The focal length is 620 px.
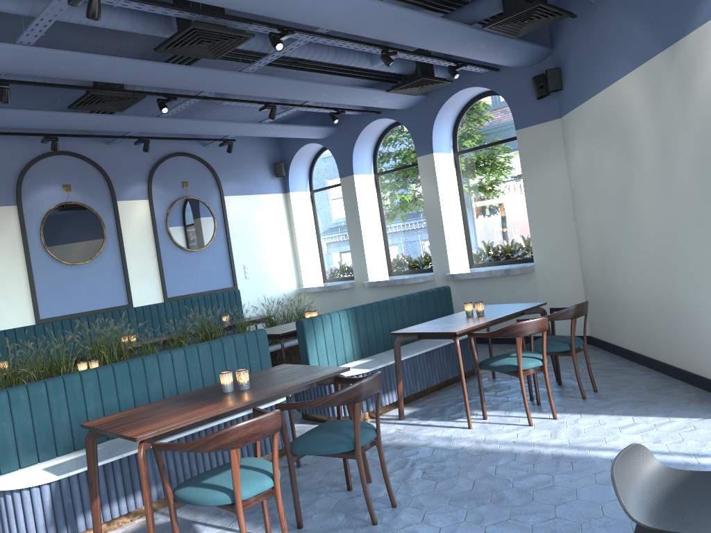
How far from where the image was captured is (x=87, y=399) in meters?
4.10

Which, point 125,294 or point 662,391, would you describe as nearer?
point 662,391

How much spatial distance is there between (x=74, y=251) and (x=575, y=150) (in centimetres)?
647

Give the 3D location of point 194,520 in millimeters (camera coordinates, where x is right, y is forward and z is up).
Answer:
(-982, 3760, -1550)

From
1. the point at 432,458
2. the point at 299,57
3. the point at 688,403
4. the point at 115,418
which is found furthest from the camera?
the point at 299,57

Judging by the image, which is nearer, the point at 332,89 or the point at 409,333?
the point at 409,333

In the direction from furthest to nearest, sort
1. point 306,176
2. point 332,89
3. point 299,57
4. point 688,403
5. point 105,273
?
point 306,176 > point 105,273 > point 332,89 > point 299,57 > point 688,403

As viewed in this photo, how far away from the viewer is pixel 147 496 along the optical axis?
9.64ft

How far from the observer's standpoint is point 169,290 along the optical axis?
30.1 feet

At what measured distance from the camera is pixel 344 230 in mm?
10690

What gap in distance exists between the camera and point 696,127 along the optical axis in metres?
4.49

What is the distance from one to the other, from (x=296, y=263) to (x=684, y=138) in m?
7.25

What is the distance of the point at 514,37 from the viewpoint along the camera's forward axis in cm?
651

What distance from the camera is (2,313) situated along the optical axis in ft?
25.0

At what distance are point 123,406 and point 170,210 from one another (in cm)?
546

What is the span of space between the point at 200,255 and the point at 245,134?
80.5 inches

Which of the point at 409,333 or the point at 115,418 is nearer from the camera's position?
the point at 115,418

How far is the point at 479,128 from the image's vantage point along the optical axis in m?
8.55

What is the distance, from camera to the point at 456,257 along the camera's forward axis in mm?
8718

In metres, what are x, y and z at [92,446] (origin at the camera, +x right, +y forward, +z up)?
(-1.46, 3.41, -1.00)

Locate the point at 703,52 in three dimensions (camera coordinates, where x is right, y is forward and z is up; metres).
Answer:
(2.41, 4.27, 1.49)

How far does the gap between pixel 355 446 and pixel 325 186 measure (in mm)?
7942

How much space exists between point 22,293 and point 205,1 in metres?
5.15
